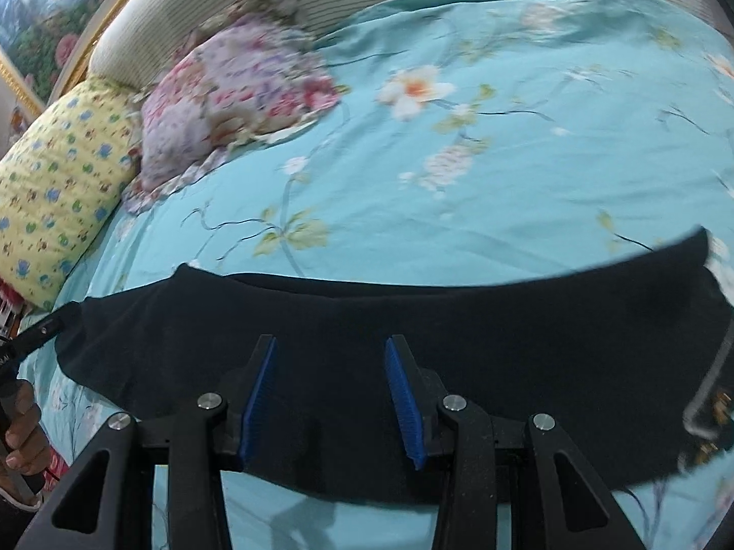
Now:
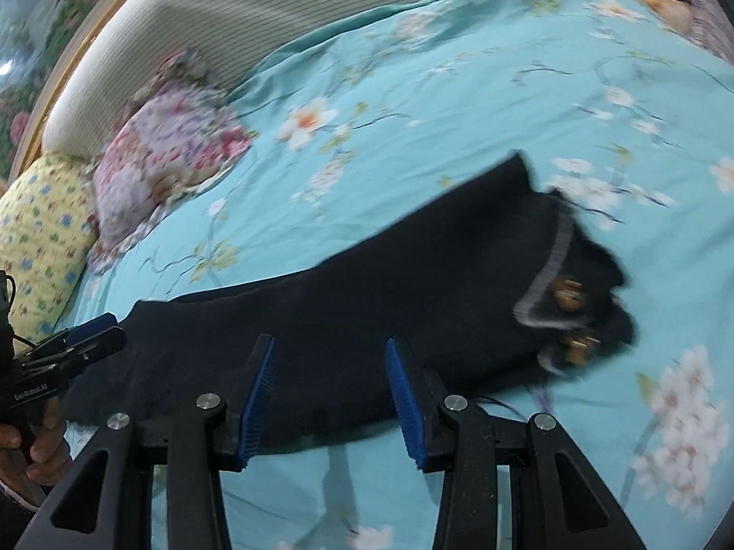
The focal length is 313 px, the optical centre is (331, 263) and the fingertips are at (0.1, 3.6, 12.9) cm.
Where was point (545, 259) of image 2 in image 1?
[710, 363]
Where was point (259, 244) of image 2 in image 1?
[358, 228]
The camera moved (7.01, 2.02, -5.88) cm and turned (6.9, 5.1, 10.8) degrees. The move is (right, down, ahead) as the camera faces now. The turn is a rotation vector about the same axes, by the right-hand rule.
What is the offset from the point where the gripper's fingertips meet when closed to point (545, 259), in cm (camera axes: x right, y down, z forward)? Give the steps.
Match in image 1: (710, 363)
Lens distortion: too large to triangulate
Estimated depth ≈ 11.7 cm
Right of the camera ≈ 9.6 cm
Down from the camera ≈ -0.1 cm
From the fingertips = (right, down, depth) - fingertips = (9.6, -0.1, 11.7) - (0.1, 3.6, 12.9) = (9.5, -3.7, -1.2) cm
Between the fingers? no
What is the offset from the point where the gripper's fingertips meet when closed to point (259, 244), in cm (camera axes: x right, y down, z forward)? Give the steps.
Match in image 1: (358, 228)
Lens distortion: small
With the camera's turn undone = (358, 228) rotated by (-6.9, -5.1, -10.8) degrees = (327, 264)
Parallax in x = 327 - 259 = 68 px
Pixels from centre = 327 - 331 = -4 px
Depth = (focal length × move right - pixels from centre × move ahead) / parallax = (313 × 7.01 - (-4) × (-5.88)) / 68 = (2194.13 - 23.52) / 68 = 2170.61 / 68 = 31.9 cm
Right of the camera ≈ -7.6 cm
Down from the camera ≈ -1.9 cm
From the fingertips = (right, down, depth) - fingertips = (-7.6, -1.9, 31.9) - (0.1, 3.6, 12.9) = (-7.7, -5.5, 19.0) cm
Between the fingers? no
